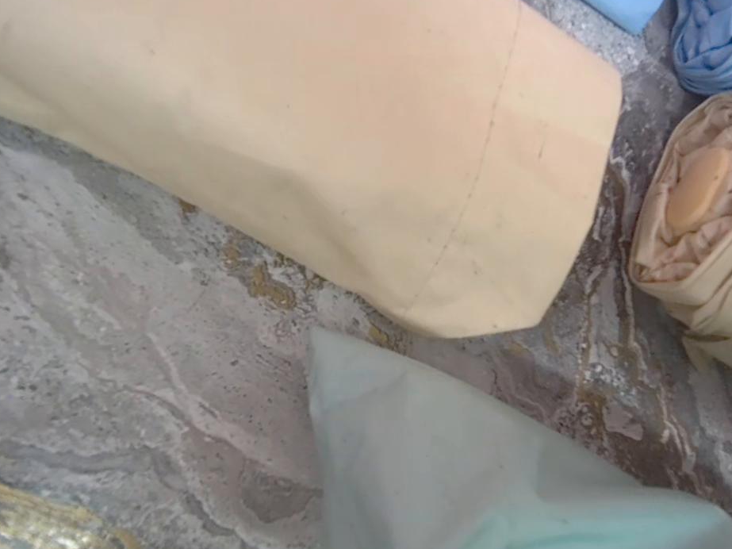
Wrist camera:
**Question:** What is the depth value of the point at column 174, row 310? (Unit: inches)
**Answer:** 5.3in

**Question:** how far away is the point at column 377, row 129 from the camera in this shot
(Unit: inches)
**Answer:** 4.7in

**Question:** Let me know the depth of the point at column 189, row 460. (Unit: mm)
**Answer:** 132mm

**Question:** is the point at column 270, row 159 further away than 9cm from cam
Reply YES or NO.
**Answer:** YES

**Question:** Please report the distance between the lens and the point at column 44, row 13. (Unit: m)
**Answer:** 0.105m

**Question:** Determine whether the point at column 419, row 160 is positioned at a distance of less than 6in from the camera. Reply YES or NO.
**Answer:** YES

